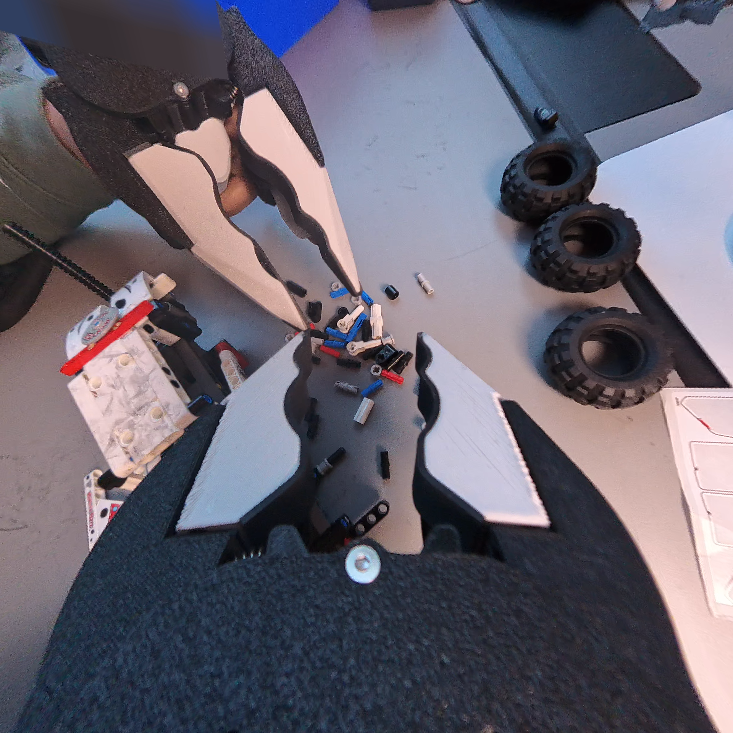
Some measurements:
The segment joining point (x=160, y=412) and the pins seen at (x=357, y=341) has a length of 12.3 centimetres.
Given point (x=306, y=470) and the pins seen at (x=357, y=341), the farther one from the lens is the pins seen at (x=357, y=341).
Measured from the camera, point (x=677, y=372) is 17.1 centimetres away.
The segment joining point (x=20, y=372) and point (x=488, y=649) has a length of 40.1 centimetres.
